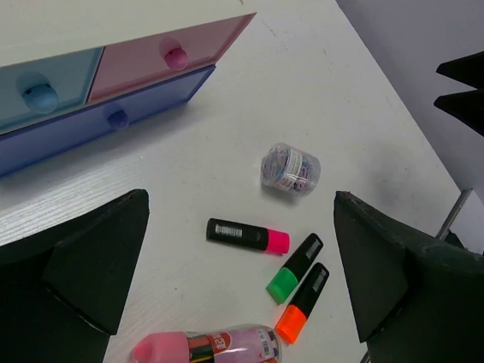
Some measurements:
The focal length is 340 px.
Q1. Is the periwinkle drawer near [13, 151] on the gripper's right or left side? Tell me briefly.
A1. My answer: left.

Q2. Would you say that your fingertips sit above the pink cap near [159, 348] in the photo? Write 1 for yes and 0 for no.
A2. 1.

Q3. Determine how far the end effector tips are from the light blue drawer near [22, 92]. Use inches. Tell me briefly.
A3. Estimated at 6.3 inches.

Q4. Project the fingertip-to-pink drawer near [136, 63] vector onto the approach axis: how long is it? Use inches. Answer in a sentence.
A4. It's 5.4 inches.

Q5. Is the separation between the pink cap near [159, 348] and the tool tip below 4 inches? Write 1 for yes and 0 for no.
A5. 0

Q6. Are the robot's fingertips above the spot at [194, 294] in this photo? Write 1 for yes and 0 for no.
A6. 1.

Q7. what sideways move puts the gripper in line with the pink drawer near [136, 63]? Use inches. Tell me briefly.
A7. Roughly 3.3 inches left for the pink drawer near [136, 63].

